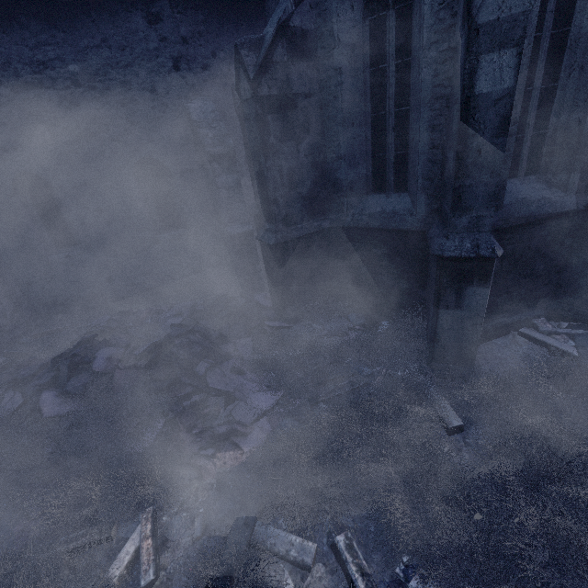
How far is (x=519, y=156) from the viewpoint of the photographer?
489 centimetres

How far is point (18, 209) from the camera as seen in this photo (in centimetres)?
743

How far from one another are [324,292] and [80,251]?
6.81 metres

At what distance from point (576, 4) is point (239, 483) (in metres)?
7.93

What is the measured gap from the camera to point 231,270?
8.57m

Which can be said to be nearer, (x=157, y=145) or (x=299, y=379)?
(x=299, y=379)

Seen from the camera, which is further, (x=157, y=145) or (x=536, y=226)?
(x=157, y=145)

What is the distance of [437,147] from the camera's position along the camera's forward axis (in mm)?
4348

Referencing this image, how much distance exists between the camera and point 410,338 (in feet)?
17.1

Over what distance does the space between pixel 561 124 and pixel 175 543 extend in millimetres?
7921

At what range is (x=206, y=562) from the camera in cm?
300

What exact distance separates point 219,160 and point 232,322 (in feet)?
12.4

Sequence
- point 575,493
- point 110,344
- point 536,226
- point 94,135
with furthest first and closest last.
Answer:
point 94,135
point 110,344
point 536,226
point 575,493

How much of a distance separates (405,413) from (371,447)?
822 millimetres

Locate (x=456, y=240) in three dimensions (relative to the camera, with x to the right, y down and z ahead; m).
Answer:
(2.14, -0.71, 3.88)

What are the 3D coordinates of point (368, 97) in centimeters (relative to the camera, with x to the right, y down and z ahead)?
(129, -338, 507)

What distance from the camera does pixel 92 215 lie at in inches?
305

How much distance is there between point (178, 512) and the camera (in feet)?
12.0

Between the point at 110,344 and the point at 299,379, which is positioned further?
the point at 110,344

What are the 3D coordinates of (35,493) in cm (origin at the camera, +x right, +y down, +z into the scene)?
(-341, 264, 388)

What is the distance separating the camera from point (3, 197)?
23.9 ft

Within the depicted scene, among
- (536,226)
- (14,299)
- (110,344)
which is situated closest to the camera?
(536,226)

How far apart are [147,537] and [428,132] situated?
6.40 metres
